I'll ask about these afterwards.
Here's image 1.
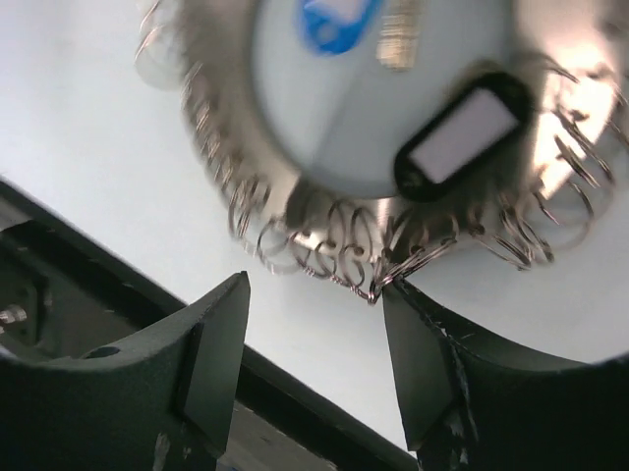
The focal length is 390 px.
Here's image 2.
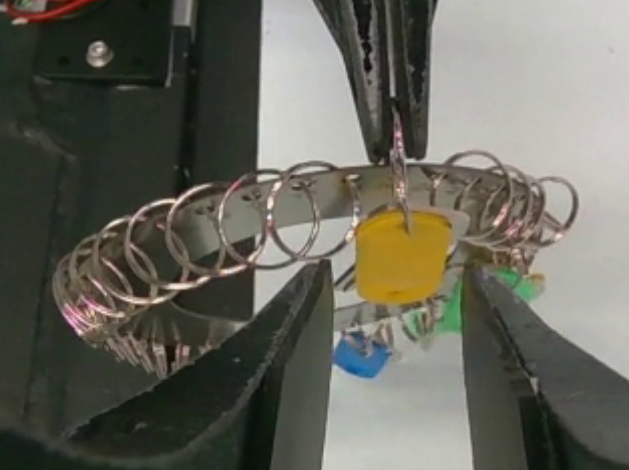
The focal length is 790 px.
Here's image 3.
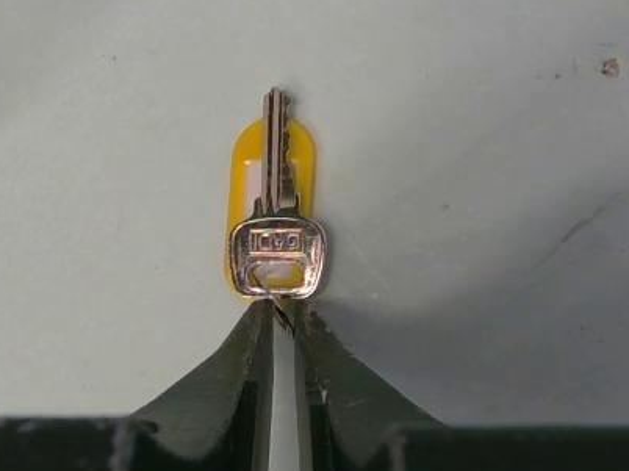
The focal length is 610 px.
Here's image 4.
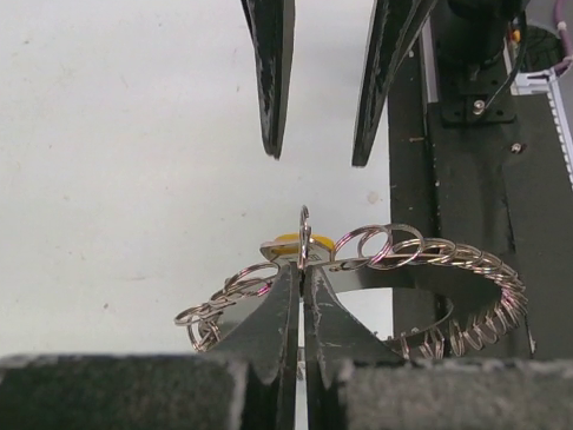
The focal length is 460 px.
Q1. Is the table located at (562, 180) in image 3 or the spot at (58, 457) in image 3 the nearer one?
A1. The spot at (58, 457) in image 3

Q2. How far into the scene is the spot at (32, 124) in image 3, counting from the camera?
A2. Approximately 18.4 cm

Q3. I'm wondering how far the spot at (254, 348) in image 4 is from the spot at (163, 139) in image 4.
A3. Approximately 44.2 cm

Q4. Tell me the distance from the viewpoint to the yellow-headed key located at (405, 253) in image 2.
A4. Approximately 18.9 cm

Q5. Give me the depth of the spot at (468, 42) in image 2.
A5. Approximately 46.8 cm

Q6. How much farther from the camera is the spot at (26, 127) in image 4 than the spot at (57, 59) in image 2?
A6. 8.6 cm

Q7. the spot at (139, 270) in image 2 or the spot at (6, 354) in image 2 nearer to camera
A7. The spot at (139, 270) in image 2

